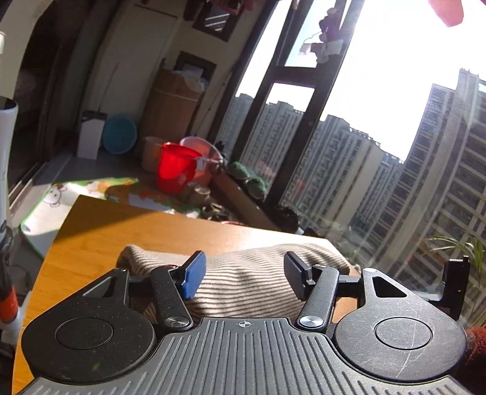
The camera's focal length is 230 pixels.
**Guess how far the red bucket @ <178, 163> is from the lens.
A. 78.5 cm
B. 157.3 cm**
B

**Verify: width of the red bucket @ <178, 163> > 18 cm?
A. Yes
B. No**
A

